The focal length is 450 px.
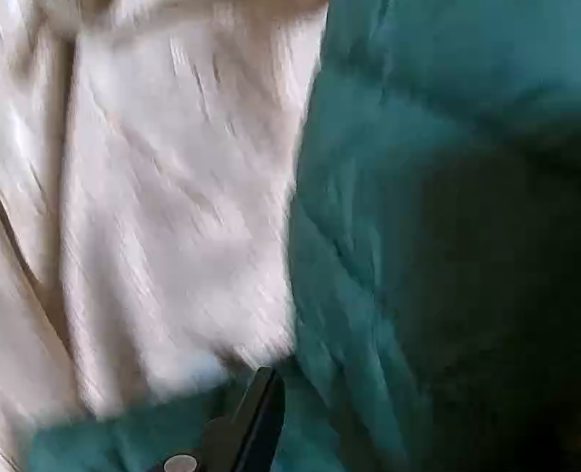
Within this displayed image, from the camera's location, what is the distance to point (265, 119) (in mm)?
275

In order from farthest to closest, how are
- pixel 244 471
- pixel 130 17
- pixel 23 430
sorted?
pixel 23 430 > pixel 130 17 > pixel 244 471

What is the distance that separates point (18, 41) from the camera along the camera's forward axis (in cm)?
25.7

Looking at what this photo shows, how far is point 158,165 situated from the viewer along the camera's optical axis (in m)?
0.262

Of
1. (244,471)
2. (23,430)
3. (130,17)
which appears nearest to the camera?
(244,471)

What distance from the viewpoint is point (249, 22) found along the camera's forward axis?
0.276 meters

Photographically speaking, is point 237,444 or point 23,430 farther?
point 23,430

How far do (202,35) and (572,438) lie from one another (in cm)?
28.0

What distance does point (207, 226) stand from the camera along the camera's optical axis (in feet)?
0.874

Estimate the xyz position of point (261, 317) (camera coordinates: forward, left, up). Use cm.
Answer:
(25.5, 1.7, -4.6)

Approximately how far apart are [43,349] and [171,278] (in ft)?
0.429

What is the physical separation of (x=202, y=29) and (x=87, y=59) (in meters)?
0.079

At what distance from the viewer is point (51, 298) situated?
11.91 inches

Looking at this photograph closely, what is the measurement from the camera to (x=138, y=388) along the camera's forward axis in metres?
0.286

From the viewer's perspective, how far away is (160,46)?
25.5cm

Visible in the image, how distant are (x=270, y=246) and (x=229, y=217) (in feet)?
0.112

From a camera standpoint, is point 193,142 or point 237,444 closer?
point 237,444

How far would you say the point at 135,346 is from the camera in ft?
0.939

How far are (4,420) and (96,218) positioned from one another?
8.71 inches

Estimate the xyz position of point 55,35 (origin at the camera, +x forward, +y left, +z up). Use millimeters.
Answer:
(260, 170, 140)

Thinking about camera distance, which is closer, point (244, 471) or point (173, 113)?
point (244, 471)

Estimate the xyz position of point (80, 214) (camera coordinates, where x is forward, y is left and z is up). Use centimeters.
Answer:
(26.4, 13.5, 1.5)

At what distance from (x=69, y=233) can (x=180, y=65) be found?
12.7cm
